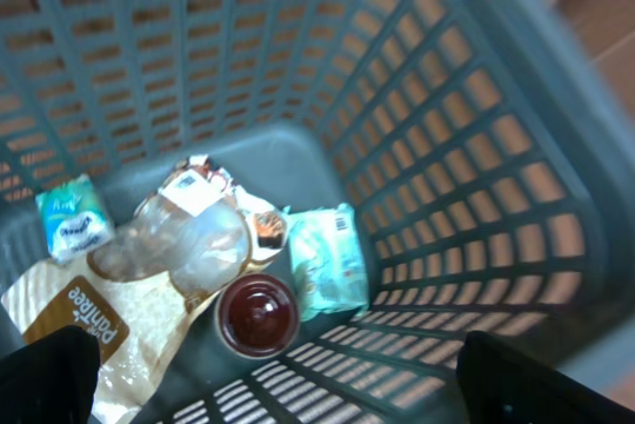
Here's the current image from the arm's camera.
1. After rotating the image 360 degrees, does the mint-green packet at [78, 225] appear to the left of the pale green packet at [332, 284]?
yes
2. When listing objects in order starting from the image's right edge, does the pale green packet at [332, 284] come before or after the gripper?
before
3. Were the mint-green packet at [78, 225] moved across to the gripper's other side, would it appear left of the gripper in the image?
no
